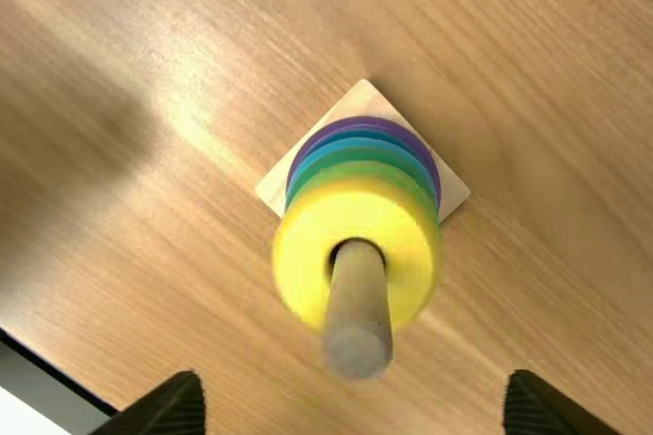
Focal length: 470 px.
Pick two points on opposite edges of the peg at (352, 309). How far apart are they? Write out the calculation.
True size ≈ 1.4 cm
Opposite edges: (325, 311), (388, 307)
Apparent size = sqrt((388 - 325)^2 + (311 - 307)^2) = 63 px
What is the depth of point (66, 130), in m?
0.260
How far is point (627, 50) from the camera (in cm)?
24.6
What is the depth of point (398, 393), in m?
0.301
